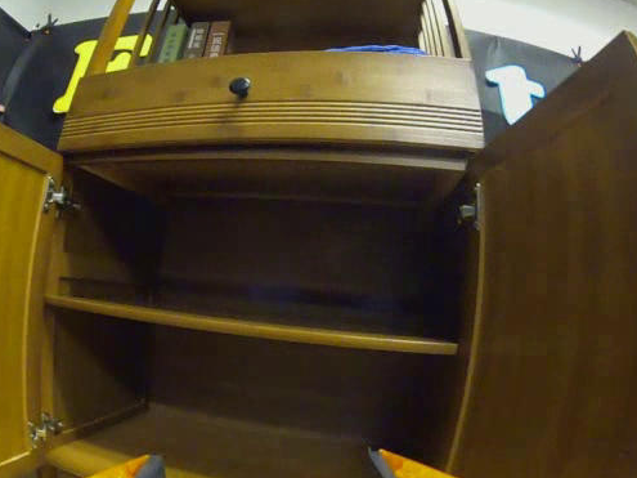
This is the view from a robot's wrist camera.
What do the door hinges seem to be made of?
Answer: The hinges seem to be made of silvery metal.
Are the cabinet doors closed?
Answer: No, both cabinet doors are open.
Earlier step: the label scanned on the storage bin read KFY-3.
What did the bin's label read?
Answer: It read KFY-3.
What is the direct line distance between the shoe cabinet seen at <272, 224> and the surface at <110, 476>?
Answer: roughly 751 mm
Estimate how far from the lens the shoe cabinet seen at <272, 224> is.
Answer: It's about 845 mm away.
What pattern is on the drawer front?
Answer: The drawer front has horizontal grooves running along its lower part.
